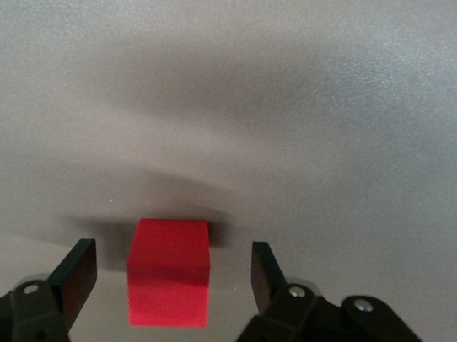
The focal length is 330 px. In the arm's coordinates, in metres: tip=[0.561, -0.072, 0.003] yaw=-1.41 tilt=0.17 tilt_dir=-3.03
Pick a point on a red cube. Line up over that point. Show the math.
Red cube: pixel (170, 275)
Where the gripper would land: (173, 266)
Offset right in the image ≈ 0.001 m
Offset up in the image ≈ 0.017 m (as if seen from straight overhead; perspective puts the point's pixel below the landing spot)
Image right, in the arm's axes = (cos(yaw), sin(yaw)) = (cos(-1.41), sin(-1.41)) = (0.160, -0.987)
Image up, in the arm's axes = (-sin(yaw), cos(yaw)) = (0.987, 0.160)
Move = offset right × image right + offset up × image up = 0.001 × (0.160, -0.987) + 0.017 × (0.987, 0.160) = (0.017, 0.002) m
Goal = tip + move = (0.561, -0.072) + (0.017, 0.002) = (0.578, -0.070) m
Length of the move = √(0.017² + 0.002²) = 0.017 m
Lined up before the move (within 0.02 m)? 0.017 < 0.02, so yes
